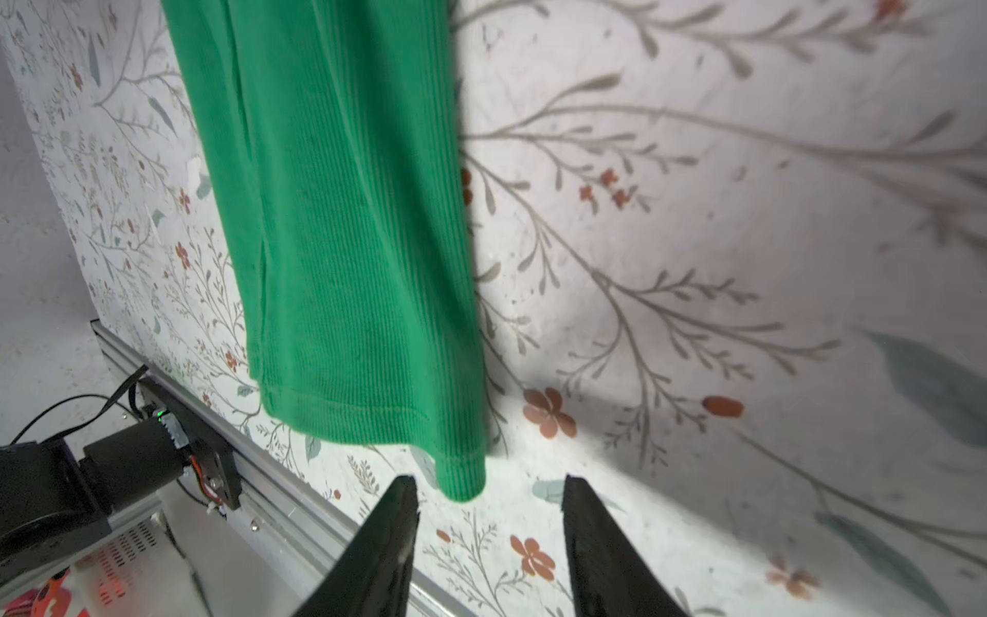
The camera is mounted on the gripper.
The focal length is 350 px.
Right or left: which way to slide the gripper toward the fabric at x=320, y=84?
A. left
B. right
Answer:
A.
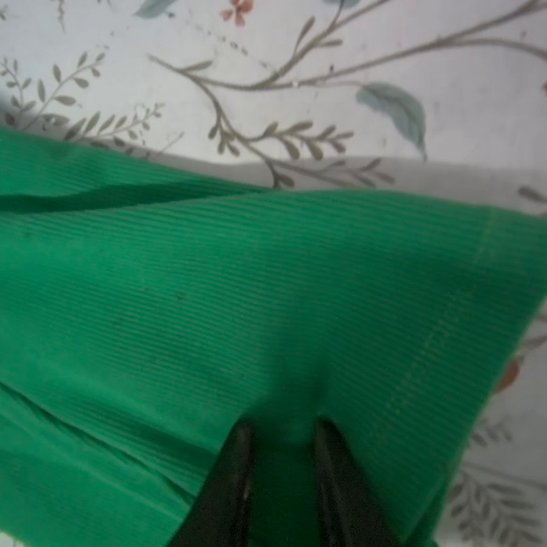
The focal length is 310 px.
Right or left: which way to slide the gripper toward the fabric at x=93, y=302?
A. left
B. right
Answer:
A.
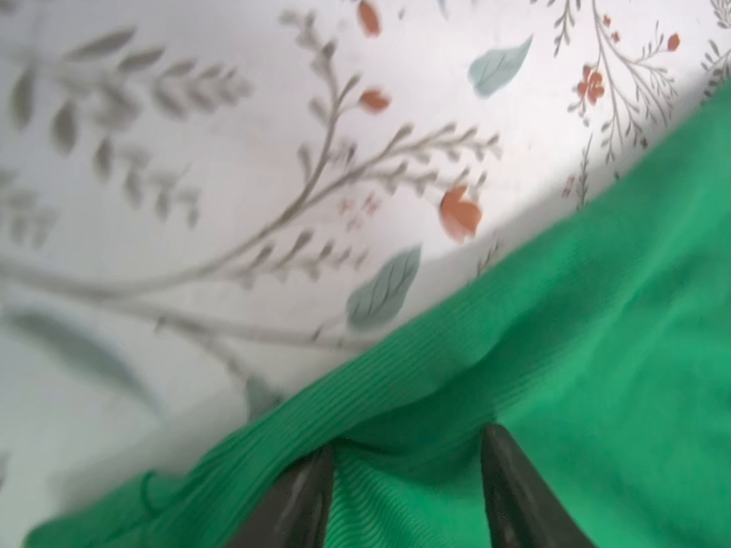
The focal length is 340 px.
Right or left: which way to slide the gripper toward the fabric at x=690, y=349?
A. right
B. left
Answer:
A.
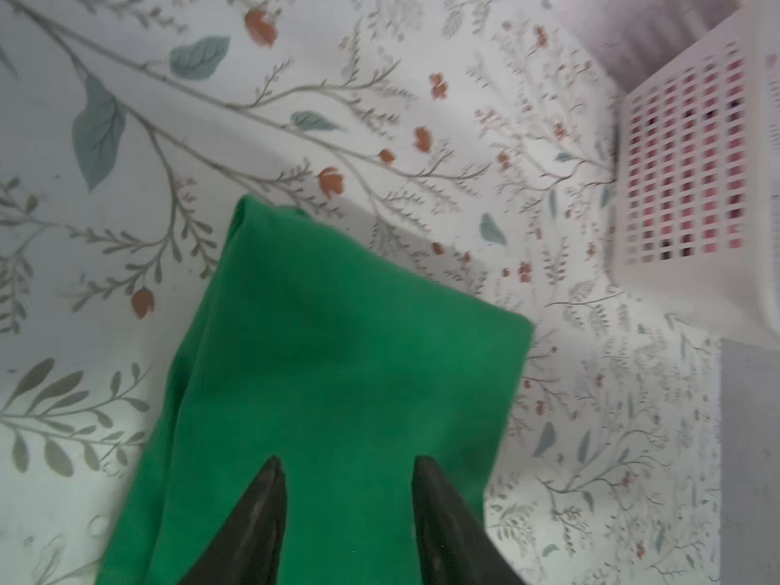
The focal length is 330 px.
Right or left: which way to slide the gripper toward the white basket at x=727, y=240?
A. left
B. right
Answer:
B.
